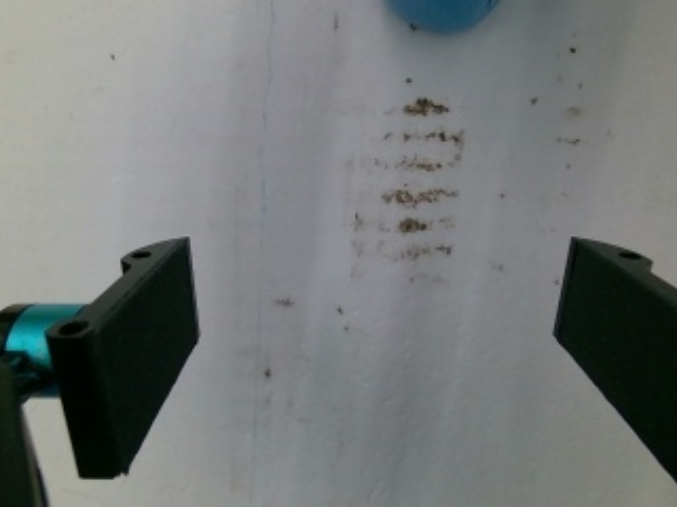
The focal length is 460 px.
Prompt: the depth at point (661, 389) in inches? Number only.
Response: 3

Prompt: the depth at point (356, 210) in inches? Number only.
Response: 7

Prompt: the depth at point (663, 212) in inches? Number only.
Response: 7

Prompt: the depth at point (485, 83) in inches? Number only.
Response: 7

